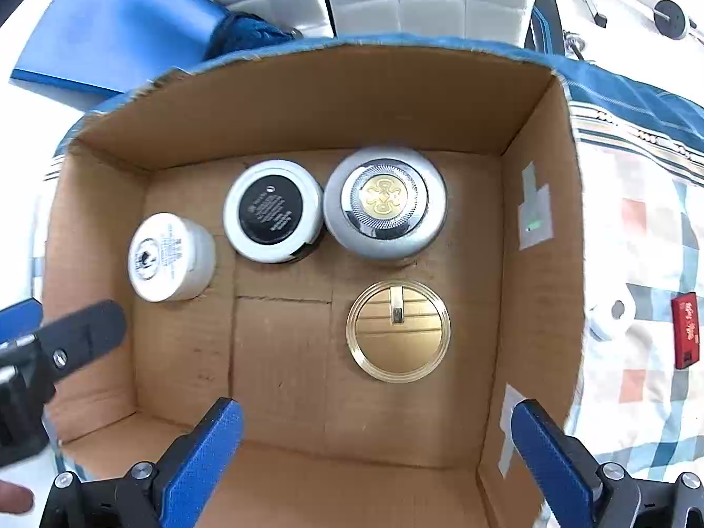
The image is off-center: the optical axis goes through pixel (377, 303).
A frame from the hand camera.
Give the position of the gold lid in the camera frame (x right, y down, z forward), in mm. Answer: (14, 14, 193)
